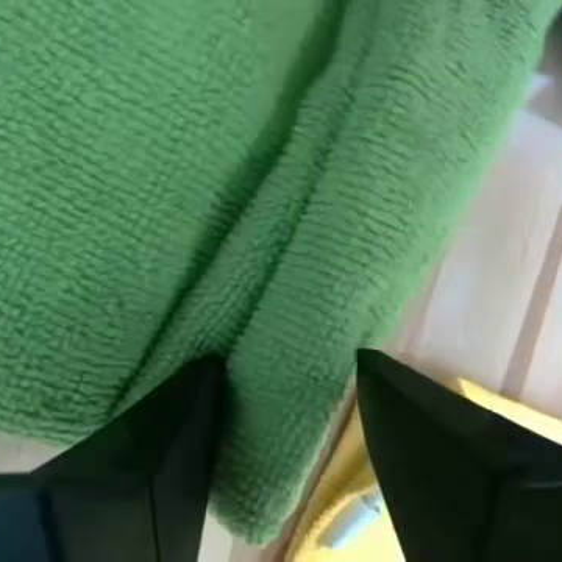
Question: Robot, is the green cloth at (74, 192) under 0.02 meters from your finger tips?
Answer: no

